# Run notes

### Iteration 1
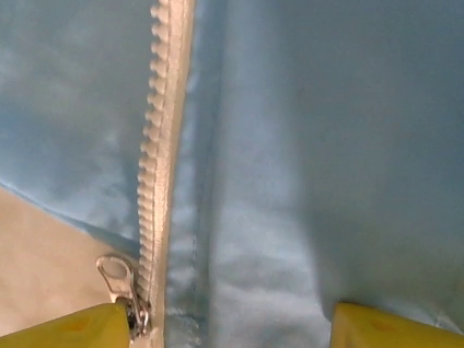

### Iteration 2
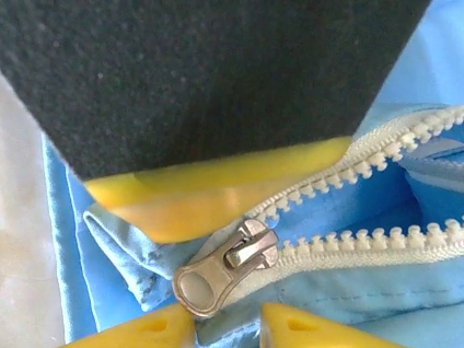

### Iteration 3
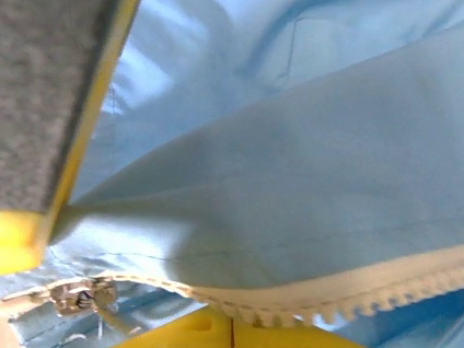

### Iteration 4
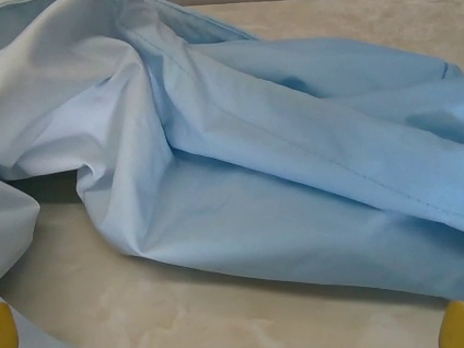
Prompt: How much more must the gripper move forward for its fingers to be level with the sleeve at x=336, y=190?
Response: 90 mm

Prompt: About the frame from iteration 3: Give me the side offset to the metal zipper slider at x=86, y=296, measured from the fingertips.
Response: left by 32 mm

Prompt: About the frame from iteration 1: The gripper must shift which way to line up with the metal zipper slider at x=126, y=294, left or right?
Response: left

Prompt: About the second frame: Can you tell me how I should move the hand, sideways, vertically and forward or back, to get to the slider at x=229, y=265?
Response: left by 0 mm, up by 16 mm, forward by 0 mm

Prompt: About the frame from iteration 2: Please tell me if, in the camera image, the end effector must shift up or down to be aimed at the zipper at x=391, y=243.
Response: up

